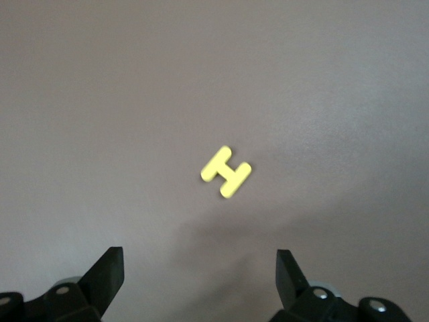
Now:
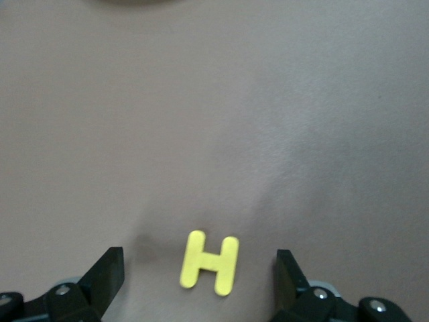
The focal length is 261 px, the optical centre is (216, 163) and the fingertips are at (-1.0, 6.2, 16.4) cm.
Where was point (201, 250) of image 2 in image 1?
[224, 161]
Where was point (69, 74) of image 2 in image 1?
out of view
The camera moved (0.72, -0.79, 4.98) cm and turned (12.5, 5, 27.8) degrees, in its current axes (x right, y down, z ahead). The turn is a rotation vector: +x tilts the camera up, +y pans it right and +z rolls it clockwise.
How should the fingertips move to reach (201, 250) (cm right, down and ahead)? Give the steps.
Same point in image 1: (224, 161)
Lens distortion: small
With the camera's turn undone = (224, 161) rotated by (-12.5, -5, -27.8) degrees = (214, 218)
Disparity in y = 218 - 250 = -32 px
Pixels from centre = 218 - 163 = 55 px
Depth = (focal length · move down - pixels from centre · move ahead) / disparity = (261 · (-0.79) - 55 · 4.98) / (-32) = (-206.19 - 273.9) / (-32) = -480.09 / (-32) = 15.0 cm
Right of the camera = (x - centre x) · depth / focal length = (201 - 216) · 15.0 / 261 = -0.9 cm
Down from the camera = (y - centre y) · depth / focal length = (250 - 163) · 15.0 / 261 = 5.0 cm
From the fingertips = (right, down, depth) - fingertips = (-0.9, 5.0, 15.0) - (-1.0, 6.2, 16.4) = (0.1, -1.2, -1.4) cm
Between the fingers? maybe
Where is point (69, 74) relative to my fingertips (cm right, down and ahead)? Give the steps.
Same point in image 1: out of view, so can't triangulate
Depth by eye ≈ 20.6 cm
Right of the camera ≈ -11.8 cm
Down from the camera ≈ -7.1 cm
From the fingertips = (right, down, depth) - fingertips = (-11.8, -7.1, 20.6) - (-1.0, 6.2, 16.4) = (-10.8, -13.3, 4.2) cm
Between the fingers? no
